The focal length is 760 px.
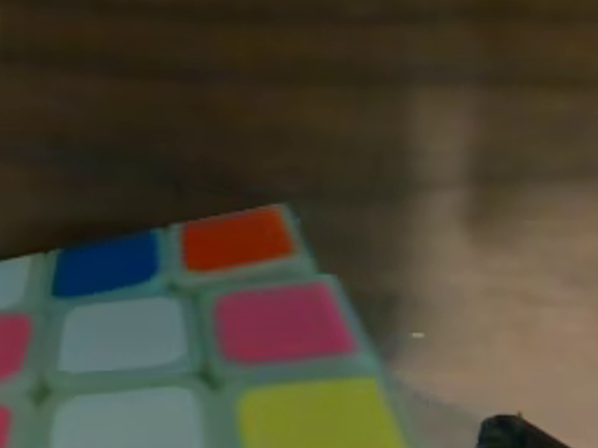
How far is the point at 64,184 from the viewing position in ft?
0.360

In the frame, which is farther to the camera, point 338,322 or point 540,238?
point 540,238

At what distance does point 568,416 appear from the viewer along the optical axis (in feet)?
0.480

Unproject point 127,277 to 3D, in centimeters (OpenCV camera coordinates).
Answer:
(-2.4, 0.8, 10.4)

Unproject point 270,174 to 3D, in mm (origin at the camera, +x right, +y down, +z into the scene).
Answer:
(-5, -7, 116)

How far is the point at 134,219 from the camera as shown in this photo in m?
0.114

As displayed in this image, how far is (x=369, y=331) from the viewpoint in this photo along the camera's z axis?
0.430 ft

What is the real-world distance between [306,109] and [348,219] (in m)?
0.019

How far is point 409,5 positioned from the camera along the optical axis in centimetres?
11.0

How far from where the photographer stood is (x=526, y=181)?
0.125m

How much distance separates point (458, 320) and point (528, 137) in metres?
0.032

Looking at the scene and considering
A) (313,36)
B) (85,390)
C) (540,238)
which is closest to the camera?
(85,390)

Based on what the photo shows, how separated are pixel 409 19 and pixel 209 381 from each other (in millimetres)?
59

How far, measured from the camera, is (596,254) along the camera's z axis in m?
0.133

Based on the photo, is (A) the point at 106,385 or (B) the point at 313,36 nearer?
(A) the point at 106,385

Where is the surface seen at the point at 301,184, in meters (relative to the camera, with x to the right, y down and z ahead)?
(0.000, -0.006, 0.118)

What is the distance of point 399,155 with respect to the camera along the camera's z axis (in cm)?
11.9

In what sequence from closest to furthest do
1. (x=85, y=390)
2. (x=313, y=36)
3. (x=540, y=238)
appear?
(x=85, y=390)
(x=313, y=36)
(x=540, y=238)

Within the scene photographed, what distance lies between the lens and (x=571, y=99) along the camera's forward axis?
121 mm

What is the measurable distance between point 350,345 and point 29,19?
60mm

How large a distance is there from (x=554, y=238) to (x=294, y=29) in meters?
0.055

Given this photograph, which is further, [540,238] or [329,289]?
[540,238]

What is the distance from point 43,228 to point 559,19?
81 mm
